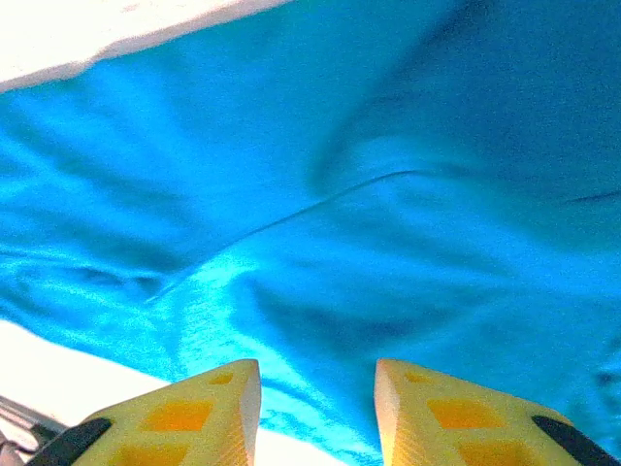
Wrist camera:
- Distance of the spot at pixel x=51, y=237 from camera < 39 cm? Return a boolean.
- true
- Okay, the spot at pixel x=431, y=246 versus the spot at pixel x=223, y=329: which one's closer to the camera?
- the spot at pixel x=431, y=246
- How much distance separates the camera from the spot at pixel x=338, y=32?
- 11.7 cm
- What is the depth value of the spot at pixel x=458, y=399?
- 7.1 cm
